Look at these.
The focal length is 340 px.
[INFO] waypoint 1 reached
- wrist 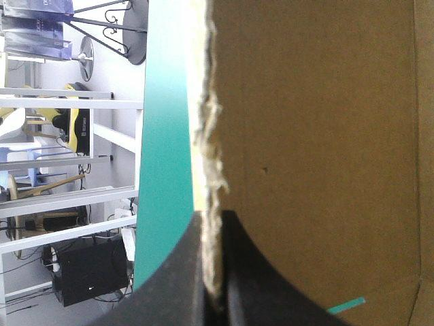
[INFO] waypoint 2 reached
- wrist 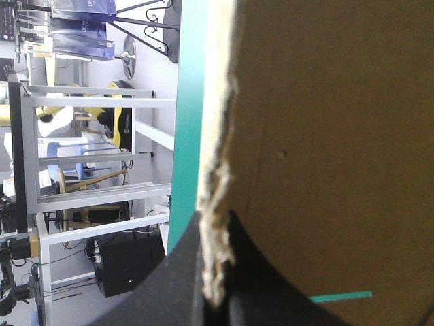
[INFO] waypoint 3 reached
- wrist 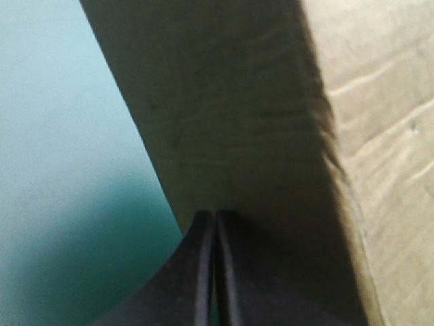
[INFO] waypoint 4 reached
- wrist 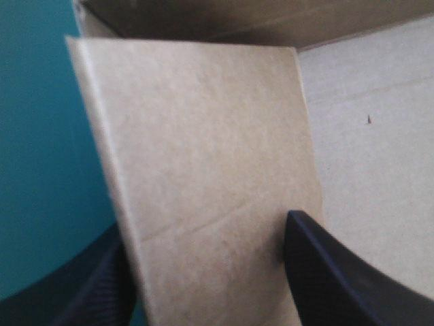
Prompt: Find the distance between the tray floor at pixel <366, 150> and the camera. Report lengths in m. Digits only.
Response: 0.18

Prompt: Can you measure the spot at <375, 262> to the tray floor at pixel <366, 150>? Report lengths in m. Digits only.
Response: 0.06

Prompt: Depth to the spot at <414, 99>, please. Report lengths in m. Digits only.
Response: 0.17

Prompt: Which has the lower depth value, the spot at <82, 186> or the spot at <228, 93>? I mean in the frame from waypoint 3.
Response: spot at <228, 93>

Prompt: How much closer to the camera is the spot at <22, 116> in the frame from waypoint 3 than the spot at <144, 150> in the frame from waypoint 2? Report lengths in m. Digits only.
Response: 2.87

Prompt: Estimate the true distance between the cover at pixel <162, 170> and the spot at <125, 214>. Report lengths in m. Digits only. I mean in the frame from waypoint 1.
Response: 1.96

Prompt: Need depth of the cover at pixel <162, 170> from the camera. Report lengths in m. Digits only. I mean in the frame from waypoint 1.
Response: 0.57

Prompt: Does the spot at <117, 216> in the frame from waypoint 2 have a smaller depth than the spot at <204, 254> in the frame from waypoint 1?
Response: no

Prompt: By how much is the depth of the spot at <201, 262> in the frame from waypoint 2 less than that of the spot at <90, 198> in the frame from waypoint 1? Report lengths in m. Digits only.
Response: 1.95

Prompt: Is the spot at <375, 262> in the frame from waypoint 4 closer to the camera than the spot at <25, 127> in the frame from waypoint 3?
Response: yes

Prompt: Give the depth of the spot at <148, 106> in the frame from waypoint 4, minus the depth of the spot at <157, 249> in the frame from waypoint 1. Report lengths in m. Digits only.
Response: -0.54

